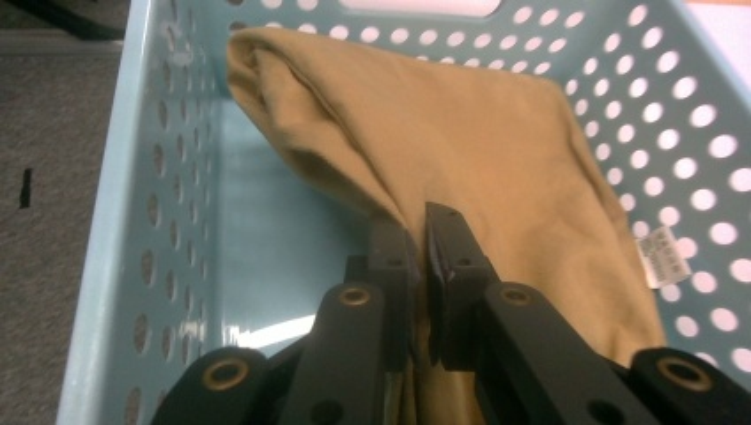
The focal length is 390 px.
Give me the depth of the small white label.
=> About 171 millimeters
In the real world, how long is the small white label?
=> About 24 millimeters
Estimate the real-world distance between the small white label at pixel (666, 266) and the tan cloth at pixel (404, 131).
=> About 137 millimeters
